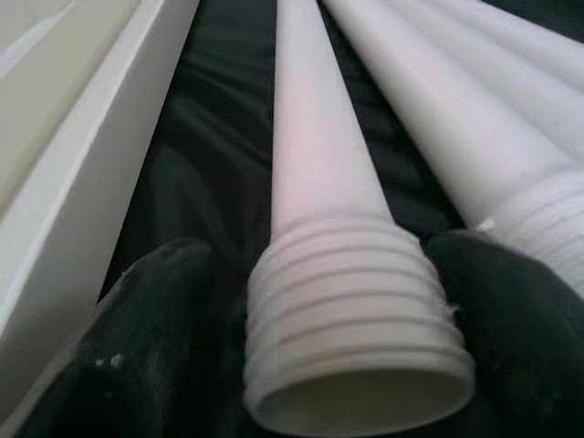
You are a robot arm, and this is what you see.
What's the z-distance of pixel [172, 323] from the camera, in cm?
6.6 cm.
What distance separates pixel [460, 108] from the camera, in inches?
4.7 in.
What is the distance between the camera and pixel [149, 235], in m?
0.120 m.
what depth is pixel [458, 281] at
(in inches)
3.0 in.
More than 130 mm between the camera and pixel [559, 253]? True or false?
False.
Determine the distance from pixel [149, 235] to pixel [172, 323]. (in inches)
2.4 in.
